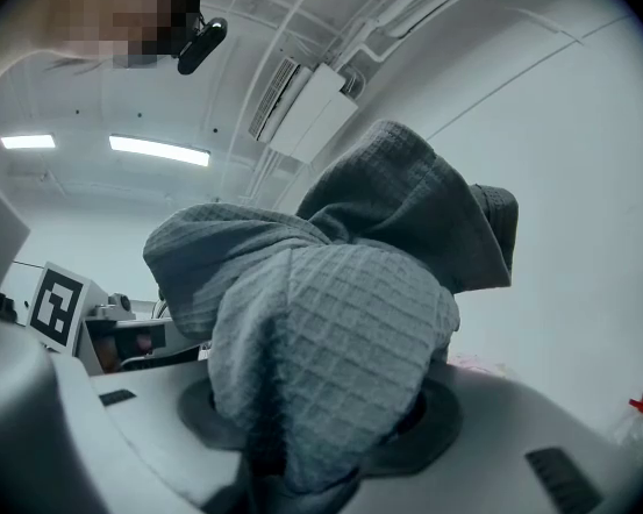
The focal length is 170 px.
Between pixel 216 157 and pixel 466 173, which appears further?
pixel 216 157

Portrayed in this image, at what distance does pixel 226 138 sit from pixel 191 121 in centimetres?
53.0

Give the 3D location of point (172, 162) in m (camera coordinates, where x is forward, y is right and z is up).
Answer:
(1.948, -2.217, 1.426)

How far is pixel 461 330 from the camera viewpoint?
0.78 metres

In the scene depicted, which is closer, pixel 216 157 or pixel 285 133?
pixel 285 133

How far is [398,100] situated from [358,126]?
51.8 centimetres

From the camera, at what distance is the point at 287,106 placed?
54.24 inches

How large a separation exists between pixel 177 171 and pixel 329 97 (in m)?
2.47

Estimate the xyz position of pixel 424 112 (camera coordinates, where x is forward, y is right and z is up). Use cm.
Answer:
(103.0, 81.6, 112.5)

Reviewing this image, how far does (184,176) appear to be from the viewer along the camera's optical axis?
2.23 meters

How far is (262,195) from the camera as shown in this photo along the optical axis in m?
2.87

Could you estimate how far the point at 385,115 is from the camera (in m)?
1.36

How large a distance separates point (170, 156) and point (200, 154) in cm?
37.9

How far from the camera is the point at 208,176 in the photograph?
2391 millimetres

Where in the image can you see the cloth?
(326, 318)

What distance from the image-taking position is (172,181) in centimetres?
223.6

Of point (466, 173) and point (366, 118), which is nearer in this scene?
point (466, 173)

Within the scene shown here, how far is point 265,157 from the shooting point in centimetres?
211.0
